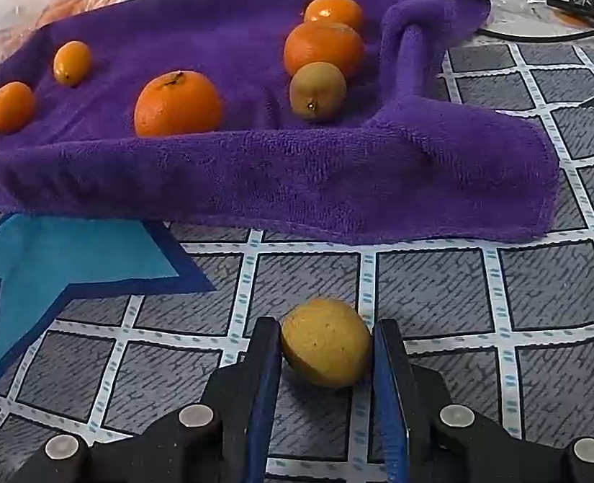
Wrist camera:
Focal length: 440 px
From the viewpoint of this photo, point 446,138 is 134mm away.
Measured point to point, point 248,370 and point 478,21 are 269mm apart.
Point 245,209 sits 165mm from the camera.
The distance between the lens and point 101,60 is 311mm.
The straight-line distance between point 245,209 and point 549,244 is 111mm.
